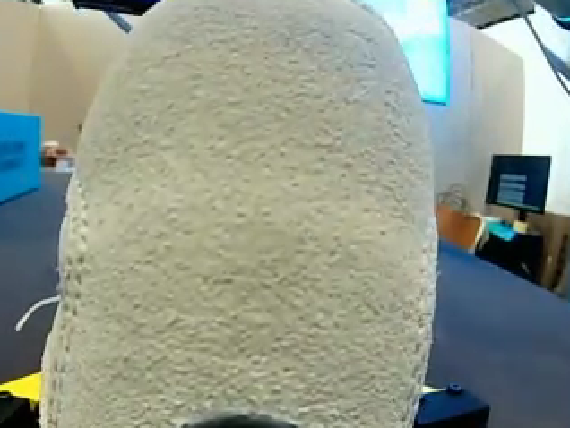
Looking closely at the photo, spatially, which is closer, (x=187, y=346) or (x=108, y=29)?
(x=187, y=346)

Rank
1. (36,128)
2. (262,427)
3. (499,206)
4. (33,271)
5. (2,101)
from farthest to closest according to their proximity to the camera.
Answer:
(499,206)
(2,101)
(36,128)
(33,271)
(262,427)

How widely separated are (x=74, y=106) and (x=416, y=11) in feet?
7.237

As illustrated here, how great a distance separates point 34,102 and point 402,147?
2817 millimetres

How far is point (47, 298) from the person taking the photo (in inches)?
8.04

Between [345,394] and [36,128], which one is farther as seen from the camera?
[36,128]

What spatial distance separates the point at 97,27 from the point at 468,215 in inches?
99.58

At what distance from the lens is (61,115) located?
2196 mm

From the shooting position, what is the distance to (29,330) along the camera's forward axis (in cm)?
16.3

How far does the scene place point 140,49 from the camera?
5.8cm

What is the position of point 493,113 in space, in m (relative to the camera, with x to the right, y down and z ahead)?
(1.583, -0.735, 2.452)

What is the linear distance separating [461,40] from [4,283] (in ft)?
9.096

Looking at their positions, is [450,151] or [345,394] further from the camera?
[450,151]

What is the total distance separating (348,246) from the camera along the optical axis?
57 mm

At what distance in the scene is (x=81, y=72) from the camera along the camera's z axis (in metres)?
2.168

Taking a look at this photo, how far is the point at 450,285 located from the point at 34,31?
2895 millimetres

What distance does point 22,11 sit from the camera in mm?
1884

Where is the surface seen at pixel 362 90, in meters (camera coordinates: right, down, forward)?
(0.014, -0.021, 0.062)

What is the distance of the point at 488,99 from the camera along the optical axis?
7.892ft

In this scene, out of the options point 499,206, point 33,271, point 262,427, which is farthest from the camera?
point 499,206

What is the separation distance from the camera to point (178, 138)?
55 mm

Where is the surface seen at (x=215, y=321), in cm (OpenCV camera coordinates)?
(-1.0, 1.5, 5.2)

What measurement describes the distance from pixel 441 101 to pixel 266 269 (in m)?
2.008
